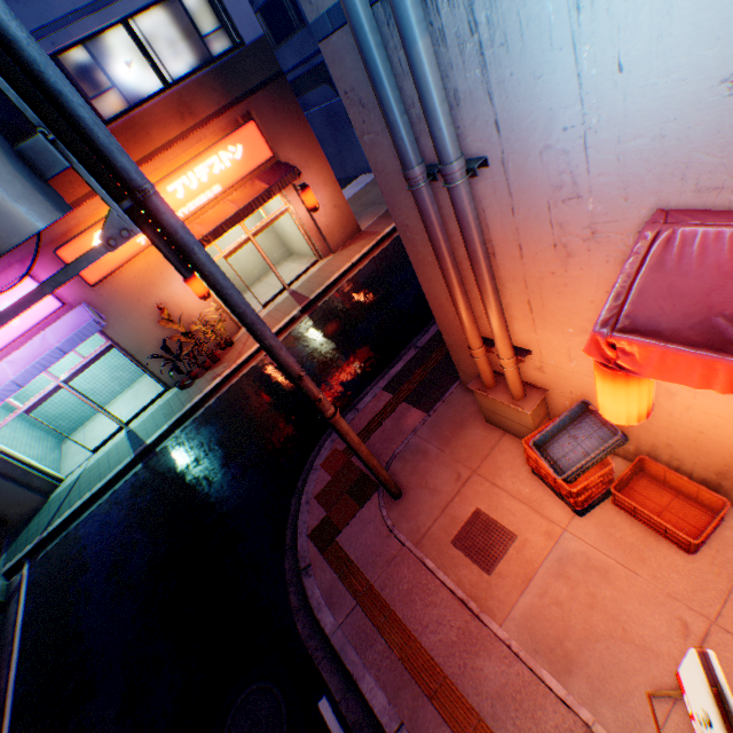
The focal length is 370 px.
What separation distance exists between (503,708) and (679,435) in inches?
140

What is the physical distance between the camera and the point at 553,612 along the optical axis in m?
4.36

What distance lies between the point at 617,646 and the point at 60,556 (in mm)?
12387

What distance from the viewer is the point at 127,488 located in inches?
411

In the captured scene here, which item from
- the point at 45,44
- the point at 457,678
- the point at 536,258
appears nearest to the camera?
the point at 536,258

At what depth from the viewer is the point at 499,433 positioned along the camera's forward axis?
6242mm

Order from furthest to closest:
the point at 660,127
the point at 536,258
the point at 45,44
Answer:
the point at 45,44 → the point at 536,258 → the point at 660,127

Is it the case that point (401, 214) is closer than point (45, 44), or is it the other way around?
point (401, 214)

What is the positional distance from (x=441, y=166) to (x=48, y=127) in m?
3.04

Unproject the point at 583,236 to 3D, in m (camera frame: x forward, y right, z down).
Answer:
(3.21, 1.90, -1.14)

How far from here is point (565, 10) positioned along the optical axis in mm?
2250

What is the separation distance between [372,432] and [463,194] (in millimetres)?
5109

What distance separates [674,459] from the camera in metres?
4.43

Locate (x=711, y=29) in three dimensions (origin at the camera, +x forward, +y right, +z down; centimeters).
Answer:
(190, 179, -175)

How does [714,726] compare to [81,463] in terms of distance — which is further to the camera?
[81,463]

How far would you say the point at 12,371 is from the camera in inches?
387

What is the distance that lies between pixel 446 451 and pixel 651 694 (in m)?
3.62

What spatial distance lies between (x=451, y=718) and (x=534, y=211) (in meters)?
5.47

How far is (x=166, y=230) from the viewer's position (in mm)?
3107

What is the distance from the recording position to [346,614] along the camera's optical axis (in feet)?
17.6

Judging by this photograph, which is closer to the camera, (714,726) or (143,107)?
(714,726)

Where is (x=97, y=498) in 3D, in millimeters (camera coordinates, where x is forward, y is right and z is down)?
(10711, -7849, 3866)

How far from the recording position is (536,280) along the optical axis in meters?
3.94
